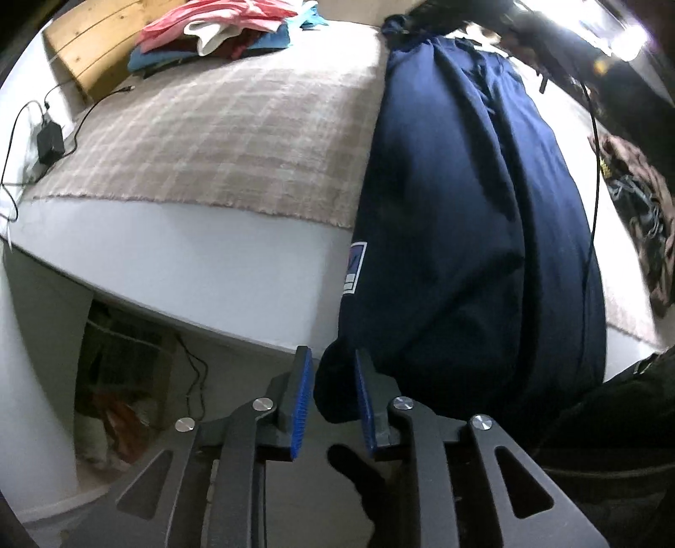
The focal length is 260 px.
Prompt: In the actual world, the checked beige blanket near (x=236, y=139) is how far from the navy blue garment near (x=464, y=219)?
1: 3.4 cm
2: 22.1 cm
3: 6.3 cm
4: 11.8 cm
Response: 2

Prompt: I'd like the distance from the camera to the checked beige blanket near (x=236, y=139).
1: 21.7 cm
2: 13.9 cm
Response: 1

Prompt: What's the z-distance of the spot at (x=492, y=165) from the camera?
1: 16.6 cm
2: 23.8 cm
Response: 1

